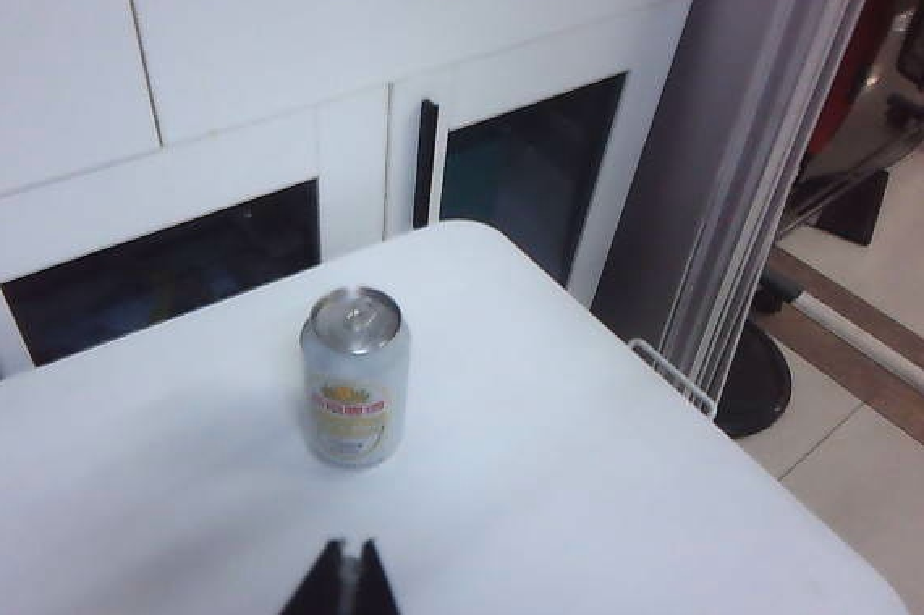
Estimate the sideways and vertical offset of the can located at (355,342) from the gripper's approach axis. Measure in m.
left 0.031 metres and down 0.157 metres

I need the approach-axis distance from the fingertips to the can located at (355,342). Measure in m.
0.280 metres

